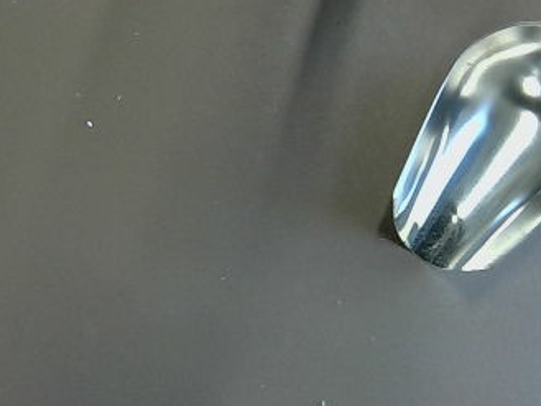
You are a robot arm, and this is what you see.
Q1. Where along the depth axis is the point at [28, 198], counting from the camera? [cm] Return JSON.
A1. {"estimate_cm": 43.1}

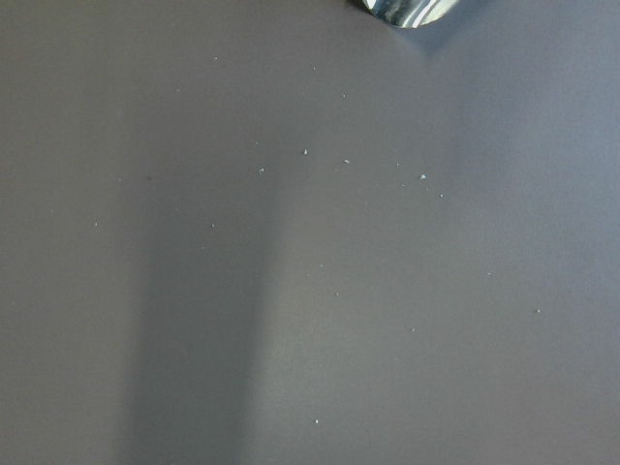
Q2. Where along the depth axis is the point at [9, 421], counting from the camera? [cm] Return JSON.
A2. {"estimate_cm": 33.6}

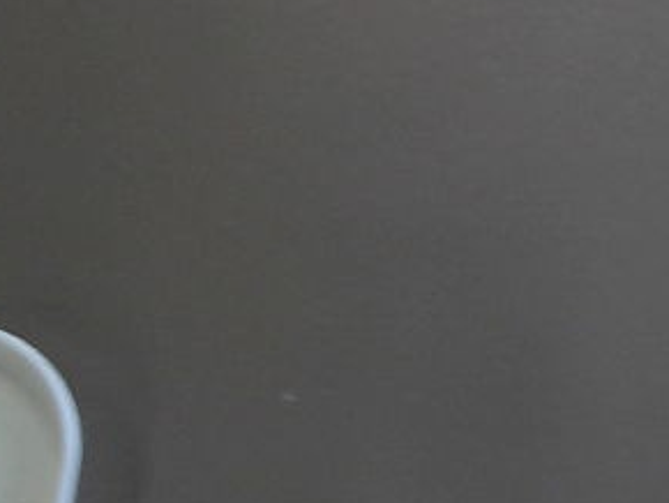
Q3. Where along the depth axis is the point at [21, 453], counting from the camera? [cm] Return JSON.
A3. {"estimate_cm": 30.2}

